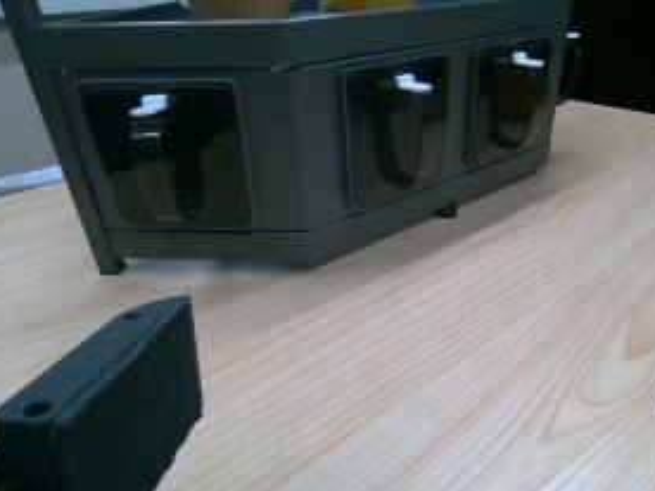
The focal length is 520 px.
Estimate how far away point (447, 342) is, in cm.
26.4
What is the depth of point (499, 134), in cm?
38.0
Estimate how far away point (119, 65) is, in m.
0.26
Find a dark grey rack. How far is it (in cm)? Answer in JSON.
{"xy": [309, 131], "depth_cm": 27.8}
